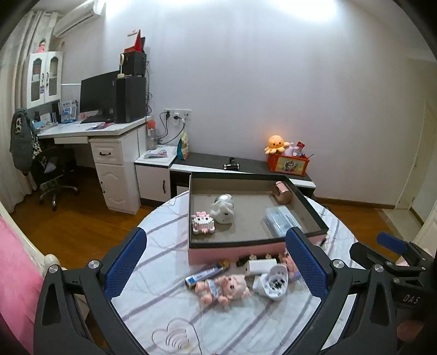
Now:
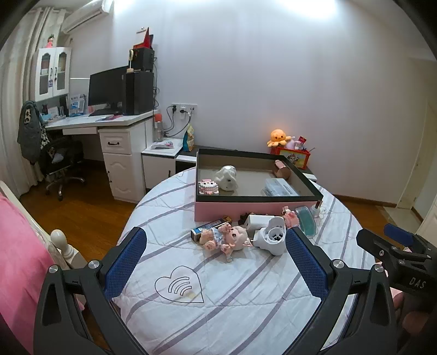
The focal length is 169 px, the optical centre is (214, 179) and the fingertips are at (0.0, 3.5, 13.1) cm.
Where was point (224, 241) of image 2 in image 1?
[221, 293]
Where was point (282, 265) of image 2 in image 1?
[282, 310]
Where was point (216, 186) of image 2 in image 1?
[212, 222]
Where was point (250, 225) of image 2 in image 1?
[249, 272]
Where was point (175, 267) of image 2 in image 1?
[170, 319]
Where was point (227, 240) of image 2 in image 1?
[225, 292]
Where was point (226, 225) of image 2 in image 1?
[223, 278]
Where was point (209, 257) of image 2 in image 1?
[205, 308]
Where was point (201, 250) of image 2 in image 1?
[197, 300]
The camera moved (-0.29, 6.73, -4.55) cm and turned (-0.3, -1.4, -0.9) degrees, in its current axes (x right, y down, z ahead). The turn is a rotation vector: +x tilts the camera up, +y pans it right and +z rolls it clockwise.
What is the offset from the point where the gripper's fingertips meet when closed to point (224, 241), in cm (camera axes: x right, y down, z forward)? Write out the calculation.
Same point in image 1: (221, 293)
Lens distortion: too large to triangulate
Depth by eye: about 25.1 cm
Right of the camera: about 1.6 cm
Down from the camera: about 9.7 cm
From the fingertips = (right, down, depth) - fingertips = (1.6, 9.7, 25.1) - (0.0, 3.5, 13.1) = (1.6, 6.2, 12.0) cm
Would the fingertips close on that exact spot? no
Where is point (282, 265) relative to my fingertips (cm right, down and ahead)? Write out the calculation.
Same point in image 1: (282, 310)
Lens distortion: too large to triangulate
Depth by eye: about 23.3 cm
Right of the camera: about 11.2 cm
Down from the camera: about 13.9 cm
From the fingertips = (right, down, depth) - fingertips = (11.2, 13.9, 23.3) - (0.0, 3.5, 13.1) = (11.2, 10.4, 10.2) cm
Would the fingertips close on that exact spot? no
